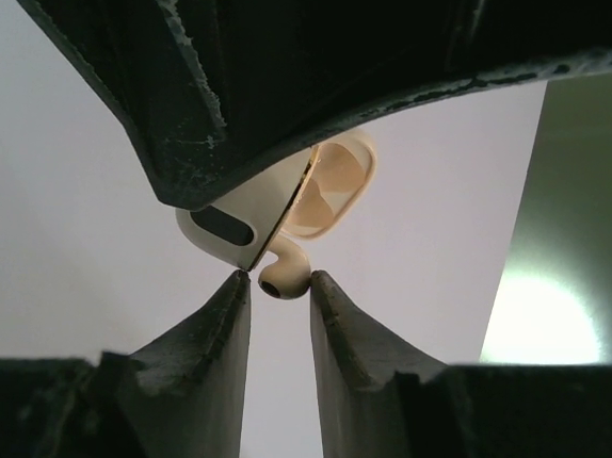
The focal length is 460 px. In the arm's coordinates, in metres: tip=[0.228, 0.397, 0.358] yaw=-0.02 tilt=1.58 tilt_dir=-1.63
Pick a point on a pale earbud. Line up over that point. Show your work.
Pale earbud: at (286, 275)
Going straight down, the gripper lands at: (272, 268)
Offset right in the picture: about 0.005 m
Offset up in the picture: about 0.005 m
Picture right, in the arm's axes = (cos(yaw), sin(yaw)) = (cos(-0.02), sin(-0.02)) = (1.000, -0.020)
Picture up, in the arm's axes = (-sin(yaw), cos(yaw)) = (0.020, 1.000)
Move = offset right * picture right + offset up * picture up = 0.005 * (1.000, -0.020) + 0.005 * (0.020, 1.000) = (0.005, 0.005) m
Goal = tip + move = (0.228, 0.397) + (0.005, 0.005) = (0.233, 0.402) m
Length of the move = sqrt(0.005^2 + 0.005^2) = 0.007 m
Lined up before moving (within 0.02 m)? 0.007 < 0.02, so yes
